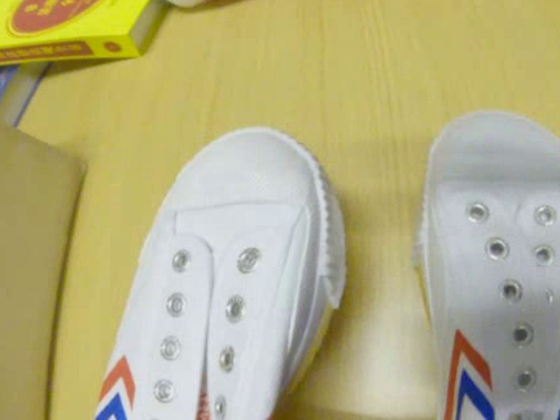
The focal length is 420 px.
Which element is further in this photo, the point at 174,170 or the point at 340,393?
the point at 174,170

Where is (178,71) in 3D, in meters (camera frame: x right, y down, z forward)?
(-0.084, -0.138, 0.334)

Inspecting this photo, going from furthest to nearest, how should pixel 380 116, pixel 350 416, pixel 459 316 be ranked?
1. pixel 380 116
2. pixel 350 416
3. pixel 459 316

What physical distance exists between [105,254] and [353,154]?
0.186m

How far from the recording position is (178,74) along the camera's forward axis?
33.3cm

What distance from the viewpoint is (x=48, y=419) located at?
24.3 cm

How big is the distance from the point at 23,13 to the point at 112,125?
23.5 centimetres

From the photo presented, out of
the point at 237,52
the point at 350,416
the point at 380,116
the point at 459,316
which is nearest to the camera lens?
the point at 459,316

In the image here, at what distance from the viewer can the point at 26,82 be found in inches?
16.68

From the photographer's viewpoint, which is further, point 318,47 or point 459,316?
point 318,47

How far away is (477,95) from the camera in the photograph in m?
0.221

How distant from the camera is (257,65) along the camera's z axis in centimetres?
29.9

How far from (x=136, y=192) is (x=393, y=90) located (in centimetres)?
19.3

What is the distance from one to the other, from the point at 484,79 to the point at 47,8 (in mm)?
435

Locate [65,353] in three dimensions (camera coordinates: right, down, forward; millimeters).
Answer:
(-157, 117, 260)

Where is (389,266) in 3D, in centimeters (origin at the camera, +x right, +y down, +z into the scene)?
(5.5, 3.1, 20.1)

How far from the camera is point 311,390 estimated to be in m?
0.188

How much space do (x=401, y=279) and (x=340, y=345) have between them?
48 millimetres

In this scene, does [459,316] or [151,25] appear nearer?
[459,316]

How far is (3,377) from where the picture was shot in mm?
217

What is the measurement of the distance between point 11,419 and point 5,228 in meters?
0.158

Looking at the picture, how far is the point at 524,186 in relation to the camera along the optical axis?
0.147 meters

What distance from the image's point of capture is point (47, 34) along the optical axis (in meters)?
0.343
